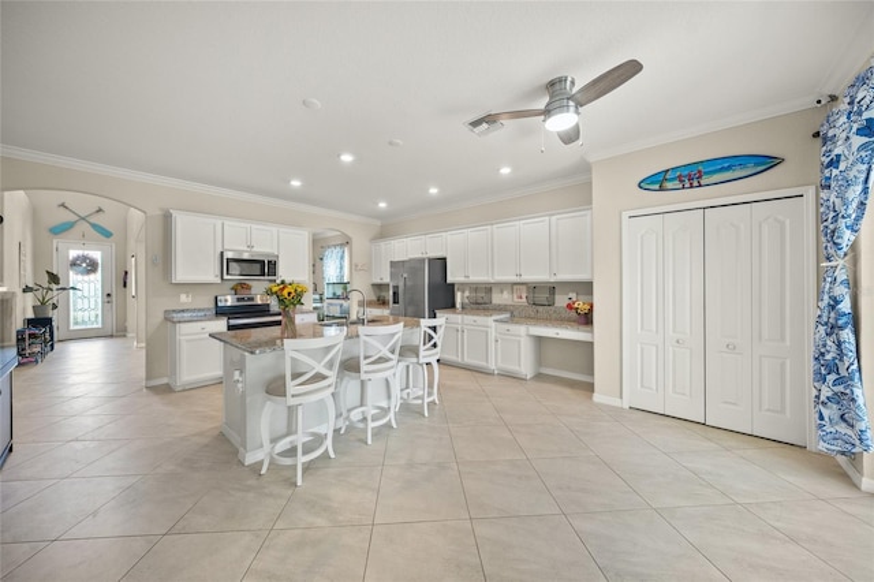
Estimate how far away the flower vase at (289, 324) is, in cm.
285.7
